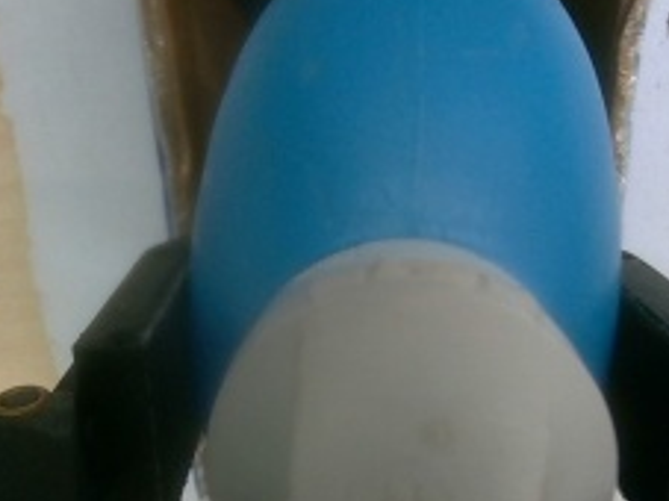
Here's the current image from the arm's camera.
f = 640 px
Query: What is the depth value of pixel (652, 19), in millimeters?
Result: The camera is 280 mm from pixel (652, 19).
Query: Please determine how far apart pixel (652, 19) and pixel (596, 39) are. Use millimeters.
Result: Estimated: 172 mm.
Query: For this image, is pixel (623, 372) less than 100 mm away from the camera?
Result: yes
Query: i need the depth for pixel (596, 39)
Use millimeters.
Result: I'd estimate 139 mm.
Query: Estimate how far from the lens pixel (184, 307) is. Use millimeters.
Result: Looks like 84 mm.
